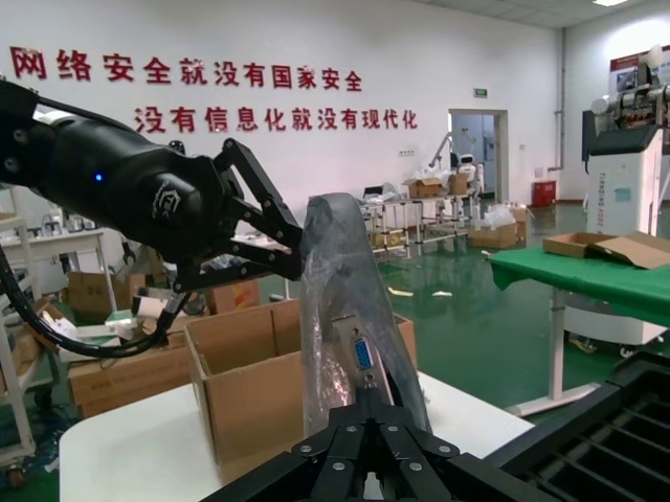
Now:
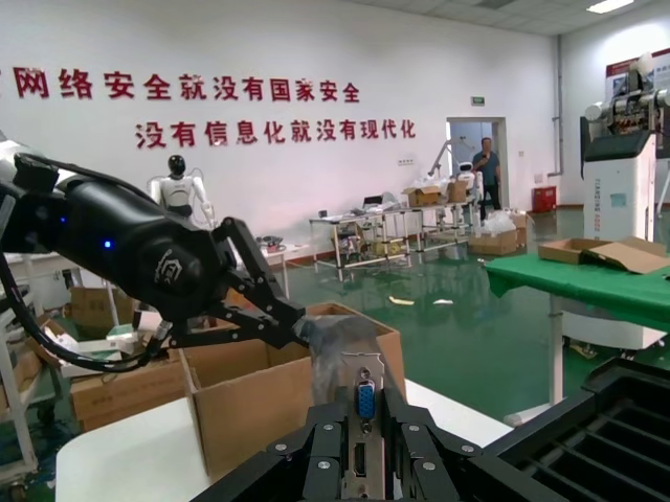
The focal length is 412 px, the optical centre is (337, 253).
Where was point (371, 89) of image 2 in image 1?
[374, 77]
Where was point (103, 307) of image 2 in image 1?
[100, 292]
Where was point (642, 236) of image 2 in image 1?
[646, 232]
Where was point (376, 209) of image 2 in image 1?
[376, 200]
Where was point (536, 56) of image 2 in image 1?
[540, 49]
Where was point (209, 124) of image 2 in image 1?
[210, 110]
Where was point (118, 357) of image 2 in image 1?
[117, 342]
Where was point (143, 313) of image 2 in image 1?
[143, 298]
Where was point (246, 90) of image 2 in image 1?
[247, 76]
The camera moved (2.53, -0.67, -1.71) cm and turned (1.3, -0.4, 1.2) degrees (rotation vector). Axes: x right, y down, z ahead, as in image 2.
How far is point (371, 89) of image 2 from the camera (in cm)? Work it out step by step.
Match in image 1: (374, 77)
Lens distortion: small
With the camera's turn undone = (374, 77) rotated by (-1.3, 0.4, -1.2) degrees = (373, 87)
Parallax in x = 373 - 371 = 2 px, too small to triangulate
Estimated depth ≈ 598.8 cm
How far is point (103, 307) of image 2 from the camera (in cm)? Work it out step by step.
Match in image 1: (100, 292)
Lens distortion: small
With the camera's turn undone = (100, 292) rotated by (-1.3, 0.4, -1.2) degrees = (104, 306)
Parallax in x = 104 - 103 = 1 px, too small to triangulate
Estimated depth ≈ 320.1 cm
